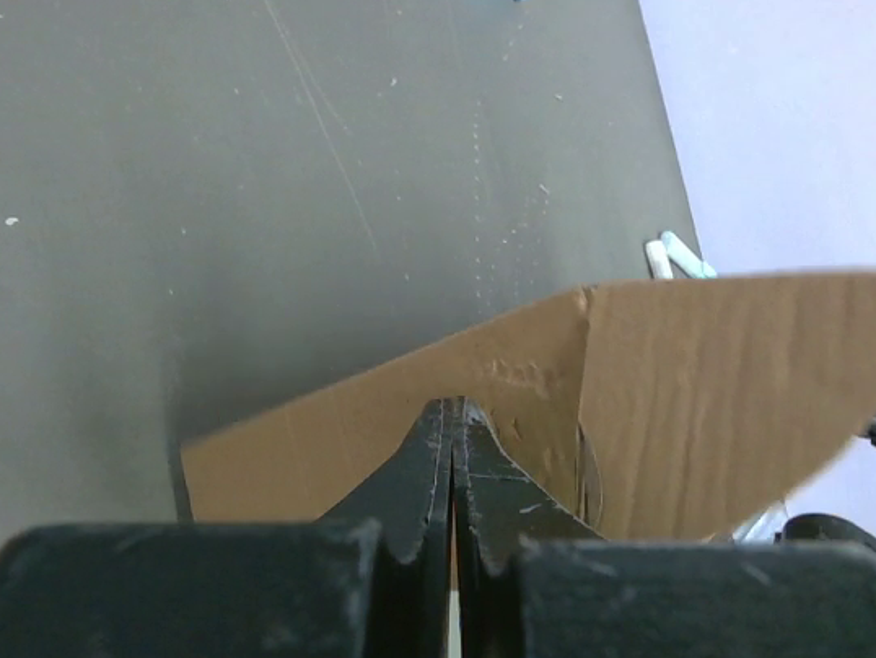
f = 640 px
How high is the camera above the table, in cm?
The camera is at 25.1 centimeters.
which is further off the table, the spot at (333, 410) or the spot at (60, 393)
The spot at (333, 410) is higher.
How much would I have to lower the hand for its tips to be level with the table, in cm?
The drop is 15.1 centimeters.
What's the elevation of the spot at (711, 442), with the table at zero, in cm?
It's 19.8 centimeters up.
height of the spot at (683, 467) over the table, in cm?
Its height is 19.2 centimeters.
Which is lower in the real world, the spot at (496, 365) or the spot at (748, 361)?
The spot at (496, 365) is lower.
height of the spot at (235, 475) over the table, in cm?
Its height is 3.7 centimeters.
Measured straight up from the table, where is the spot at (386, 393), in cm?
Its height is 12.0 centimeters.
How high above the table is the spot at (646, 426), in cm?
It's 18.6 centimeters up.
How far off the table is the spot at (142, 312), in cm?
Its height is 0.0 centimeters.
